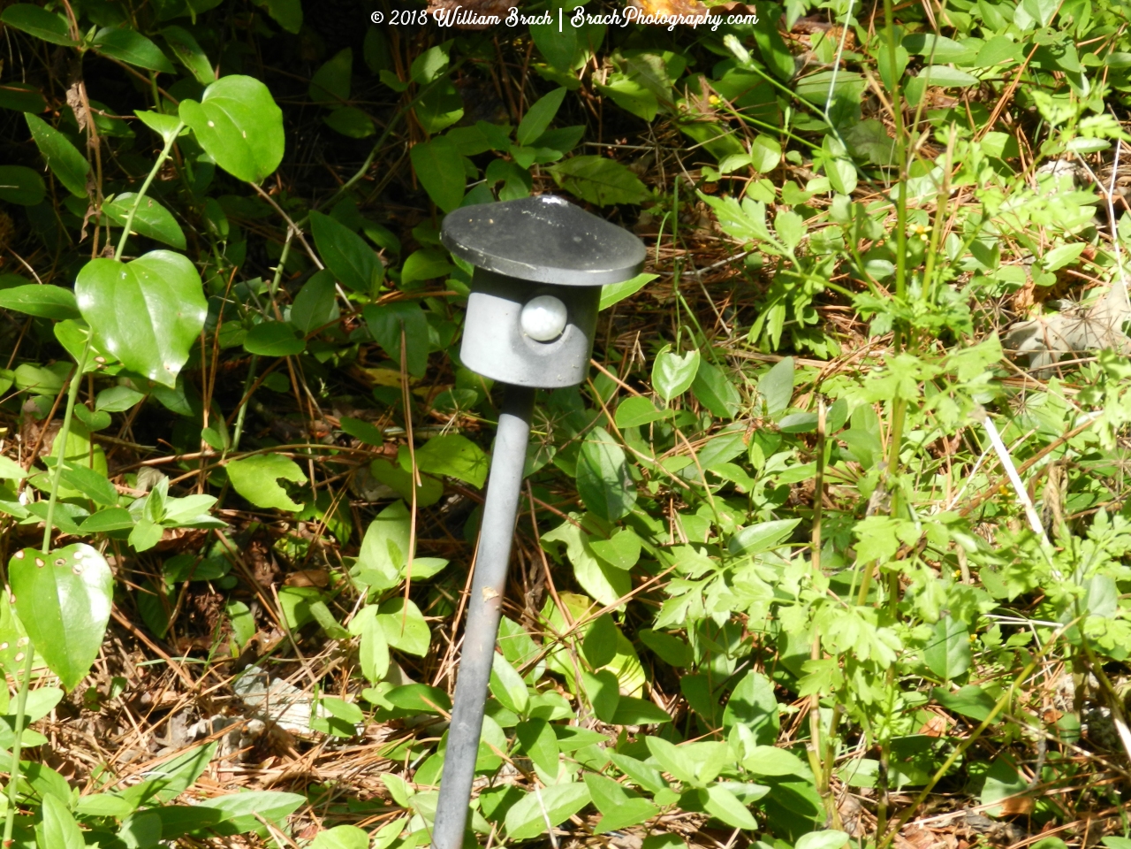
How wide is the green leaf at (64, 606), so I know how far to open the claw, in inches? Around 2.2 inches across.
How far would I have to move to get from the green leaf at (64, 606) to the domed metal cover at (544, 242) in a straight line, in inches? About 13.8 inches apart.
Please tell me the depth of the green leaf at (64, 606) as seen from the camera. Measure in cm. It's 88.6 centimetres away.
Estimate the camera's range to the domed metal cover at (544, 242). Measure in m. Depth: 0.810 metres.
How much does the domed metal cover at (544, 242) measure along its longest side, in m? I make the domed metal cover at (544, 242) about 0.107 metres.
